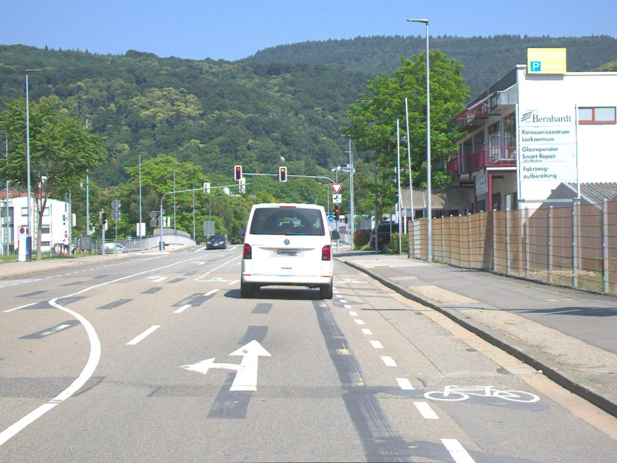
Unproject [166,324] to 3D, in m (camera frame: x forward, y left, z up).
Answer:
(21.07, 2.26, -1.47)

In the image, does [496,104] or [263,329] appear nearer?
[263,329]

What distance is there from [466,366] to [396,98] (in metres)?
57.2

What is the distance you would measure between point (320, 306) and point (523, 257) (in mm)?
7617

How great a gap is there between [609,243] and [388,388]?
1154 centimetres

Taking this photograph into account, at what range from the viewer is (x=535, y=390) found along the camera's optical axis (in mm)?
13121

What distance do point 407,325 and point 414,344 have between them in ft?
11.8

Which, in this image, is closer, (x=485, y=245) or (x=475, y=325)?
(x=475, y=325)

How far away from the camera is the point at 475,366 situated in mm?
15476

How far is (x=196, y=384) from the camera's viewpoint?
44.1 ft

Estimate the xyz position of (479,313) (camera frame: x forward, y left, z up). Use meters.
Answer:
(22.76, -2.95, -1.41)

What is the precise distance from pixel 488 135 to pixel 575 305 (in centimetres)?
5541

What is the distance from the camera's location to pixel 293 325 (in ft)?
70.6

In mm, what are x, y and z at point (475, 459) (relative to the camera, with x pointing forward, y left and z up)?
(9093, -1152, -1559)

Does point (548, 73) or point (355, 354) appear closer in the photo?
point (355, 354)

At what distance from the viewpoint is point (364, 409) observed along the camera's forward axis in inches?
459

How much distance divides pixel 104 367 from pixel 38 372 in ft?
2.53

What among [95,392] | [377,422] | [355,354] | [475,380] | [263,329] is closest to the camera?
[377,422]

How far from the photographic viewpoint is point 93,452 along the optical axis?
9214 mm

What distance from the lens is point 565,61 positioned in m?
63.8

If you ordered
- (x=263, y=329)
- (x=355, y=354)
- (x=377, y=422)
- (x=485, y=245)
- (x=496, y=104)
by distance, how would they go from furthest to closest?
(x=496, y=104) → (x=485, y=245) → (x=263, y=329) → (x=355, y=354) → (x=377, y=422)

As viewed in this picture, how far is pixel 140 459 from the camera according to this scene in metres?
8.94

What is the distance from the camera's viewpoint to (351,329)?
68.1ft
